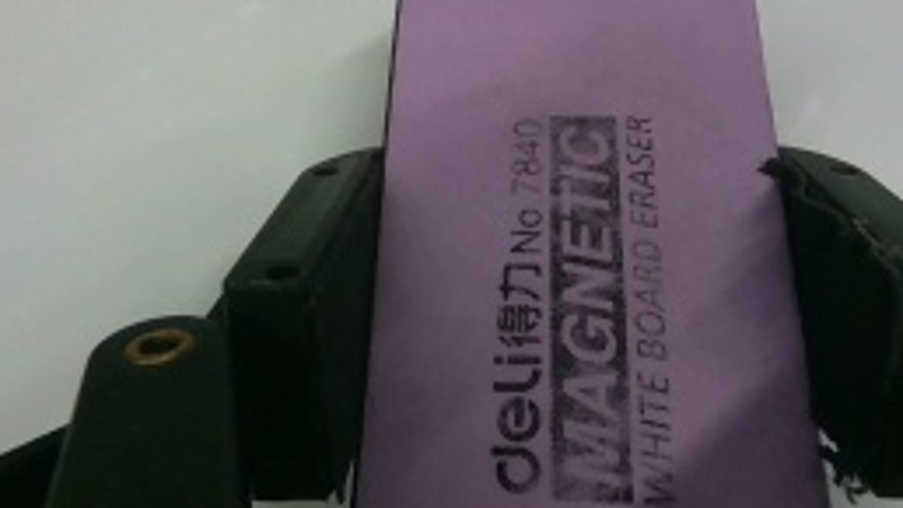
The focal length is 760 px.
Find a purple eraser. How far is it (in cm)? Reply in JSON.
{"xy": [589, 453], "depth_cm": 7.5}
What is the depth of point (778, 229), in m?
0.085
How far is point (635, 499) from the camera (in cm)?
7.3
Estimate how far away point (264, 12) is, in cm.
14.5
